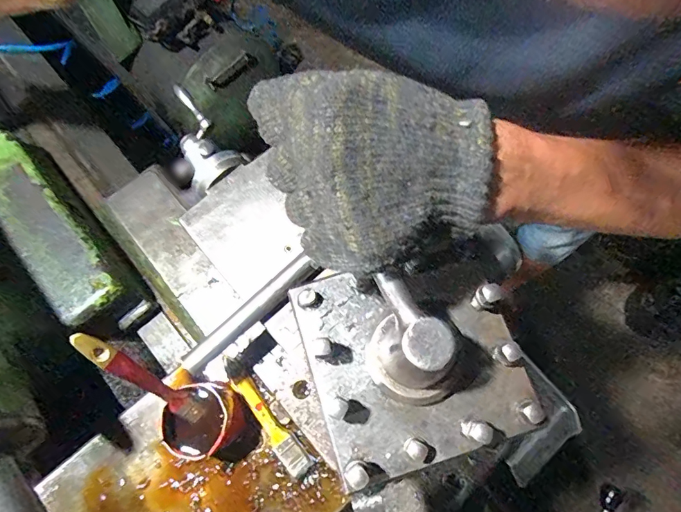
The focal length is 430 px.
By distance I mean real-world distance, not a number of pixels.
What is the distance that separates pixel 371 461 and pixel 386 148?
0.634 feet

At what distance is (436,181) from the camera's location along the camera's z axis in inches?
8.32

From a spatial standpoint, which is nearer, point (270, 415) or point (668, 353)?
point (270, 415)

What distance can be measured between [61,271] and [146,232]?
0.103 meters

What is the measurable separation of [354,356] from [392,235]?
11.5 cm

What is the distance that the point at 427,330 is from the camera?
22.9 centimetres

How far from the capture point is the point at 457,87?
0.315 metres

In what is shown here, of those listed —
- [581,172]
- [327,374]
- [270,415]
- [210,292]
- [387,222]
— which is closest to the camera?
[387,222]

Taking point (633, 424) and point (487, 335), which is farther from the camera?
point (633, 424)

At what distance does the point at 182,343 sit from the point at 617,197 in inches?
20.05

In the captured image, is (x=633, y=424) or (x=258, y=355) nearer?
(x=258, y=355)

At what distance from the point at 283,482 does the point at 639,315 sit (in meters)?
1.263

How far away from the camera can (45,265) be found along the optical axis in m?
0.503

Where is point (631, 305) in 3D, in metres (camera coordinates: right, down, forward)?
(0.872, 0.147, 1.286)

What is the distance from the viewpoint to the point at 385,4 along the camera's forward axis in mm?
275

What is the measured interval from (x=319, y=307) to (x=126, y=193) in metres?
0.397

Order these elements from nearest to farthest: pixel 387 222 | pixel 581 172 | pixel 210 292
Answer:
1. pixel 387 222
2. pixel 581 172
3. pixel 210 292

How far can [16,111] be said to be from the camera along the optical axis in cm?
74.4

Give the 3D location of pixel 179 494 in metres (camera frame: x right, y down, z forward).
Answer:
(-0.155, 0.230, 0.414)

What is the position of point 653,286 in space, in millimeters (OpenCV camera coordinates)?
(919, 90, 1258)

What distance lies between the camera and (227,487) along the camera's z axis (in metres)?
0.413

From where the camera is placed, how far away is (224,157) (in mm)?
443

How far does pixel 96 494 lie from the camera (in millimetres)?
416
